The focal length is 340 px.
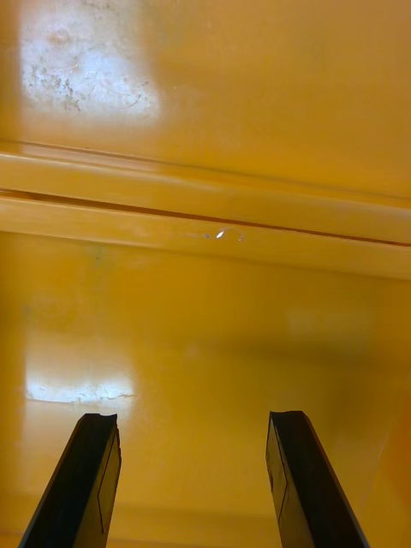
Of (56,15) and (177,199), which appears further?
(56,15)

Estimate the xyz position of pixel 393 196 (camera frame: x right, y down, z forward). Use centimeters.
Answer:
(12.0, -4.2, 20.4)

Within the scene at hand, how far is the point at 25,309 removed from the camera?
0.732 feet

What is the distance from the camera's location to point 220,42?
0.594 ft

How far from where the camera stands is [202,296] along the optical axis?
22.1 cm

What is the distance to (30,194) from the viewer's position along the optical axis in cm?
14.3

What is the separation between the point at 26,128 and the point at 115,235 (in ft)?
0.339

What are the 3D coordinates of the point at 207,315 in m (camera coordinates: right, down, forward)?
(0.007, 0.033, 0.224)

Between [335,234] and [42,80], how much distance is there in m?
0.176

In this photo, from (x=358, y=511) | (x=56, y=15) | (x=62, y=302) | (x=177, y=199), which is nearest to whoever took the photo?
(x=177, y=199)

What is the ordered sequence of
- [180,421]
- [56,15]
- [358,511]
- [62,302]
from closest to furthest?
[56,15]
[62,302]
[180,421]
[358,511]

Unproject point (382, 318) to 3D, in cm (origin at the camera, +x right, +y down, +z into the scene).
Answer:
(12.5, 3.5, 22.6)

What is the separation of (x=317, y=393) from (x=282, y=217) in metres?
0.157

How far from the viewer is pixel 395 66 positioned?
0.605 ft

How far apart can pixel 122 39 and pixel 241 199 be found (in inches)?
4.65

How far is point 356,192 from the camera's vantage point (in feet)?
0.665

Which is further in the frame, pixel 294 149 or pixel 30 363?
pixel 30 363

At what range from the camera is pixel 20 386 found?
23.8 cm

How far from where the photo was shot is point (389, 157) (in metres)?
0.198

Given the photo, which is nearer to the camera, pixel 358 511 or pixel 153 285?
pixel 153 285

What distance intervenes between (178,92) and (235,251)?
10.3 centimetres

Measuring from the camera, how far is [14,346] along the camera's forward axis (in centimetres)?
23.0

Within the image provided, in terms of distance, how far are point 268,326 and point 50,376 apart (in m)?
0.157
